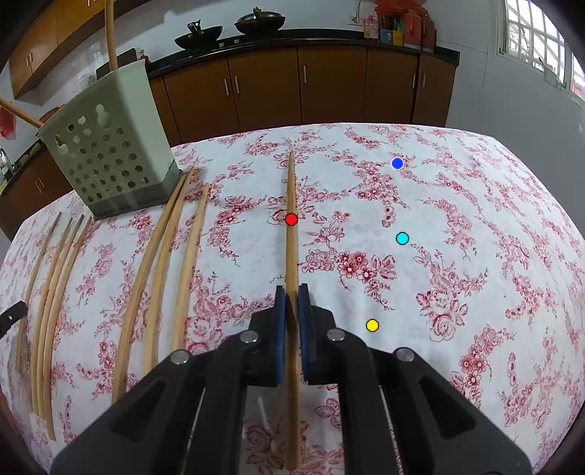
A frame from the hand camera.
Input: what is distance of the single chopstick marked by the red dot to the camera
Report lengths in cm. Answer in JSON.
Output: {"value_cm": 16.9}
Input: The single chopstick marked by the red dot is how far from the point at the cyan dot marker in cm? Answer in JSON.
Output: {"value_cm": 8.5}
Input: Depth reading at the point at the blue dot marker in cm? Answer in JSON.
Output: {"value_cm": 22.1}
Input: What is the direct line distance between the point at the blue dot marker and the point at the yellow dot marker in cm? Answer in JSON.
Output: {"value_cm": 18.5}
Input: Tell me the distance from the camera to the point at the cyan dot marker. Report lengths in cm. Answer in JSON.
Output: {"value_cm": 15.3}
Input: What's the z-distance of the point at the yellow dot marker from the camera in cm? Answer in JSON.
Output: {"value_cm": 11.5}
